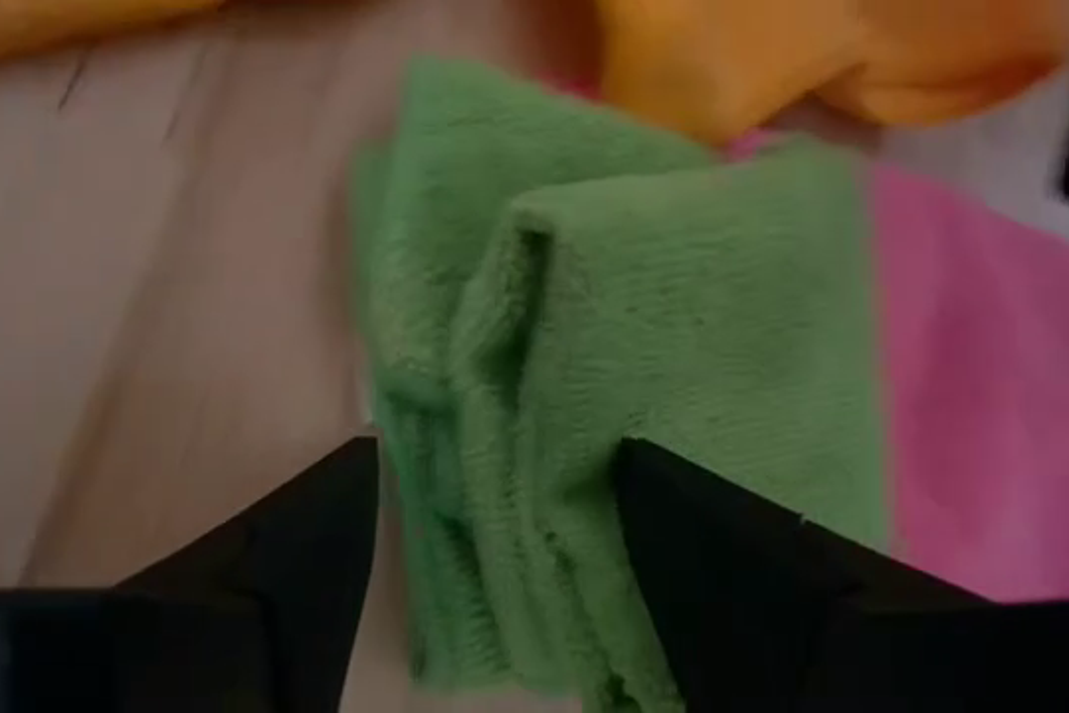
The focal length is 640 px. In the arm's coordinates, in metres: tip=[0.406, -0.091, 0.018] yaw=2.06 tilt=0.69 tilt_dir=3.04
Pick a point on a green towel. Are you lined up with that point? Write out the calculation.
Green towel: at (616, 284)
Spot straight below the gripper: (511, 473)
Offset right in the image ≈ 0.007 m
Offset up in the image ≈ 0.027 m
Image right, in the arm's axes = (cos(yaw), sin(yaw)) = (cos(2.06), sin(2.06)) = (-0.470, 0.883)
Image up, in the arm's axes = (-sin(yaw), cos(yaw)) = (-0.883, -0.470)
Move = offset right × image right + offset up × image up = 0.007 × (-0.470, 0.883) + 0.027 × (-0.883, -0.470) = (-0.027, -0.007) m
Goal = tip + move = (0.406, -0.091) + (-0.027, -0.007) = (0.379, -0.098) m
Length of the move = √((-0.027)² + (-0.007)²) = 0.028 m
Lined up (within 0.02 m)? 0.028 ≥ 0.02, so no
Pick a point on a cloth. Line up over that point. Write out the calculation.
Cloth: at (713, 60)
Spot straight below the gripper: (511, 473)
Offset right in the image ≈ 0.058 m
Offset up in the image ≈ 0.099 m
Image right, in the arm's axes = (cos(yaw), sin(yaw)) = (cos(2.06), sin(2.06)) = (-0.470, 0.883)
Image up, in the arm's axes = (-sin(yaw), cos(yaw)) = (-0.883, -0.470)
Move = offset right × image right + offset up × image up = 0.058 × (-0.470, 0.883) + 0.099 × (-0.883, -0.470) = (-0.115, 0.005) m
Goal = tip + move = (0.406, -0.091) + (-0.115, 0.005) = (0.291, -0.086) m
Length of the move = √((-0.115)² + 0.005²) = 0.115 m
Lined up already (within 0.02 m)? 0.115 ≥ 0.02, so no
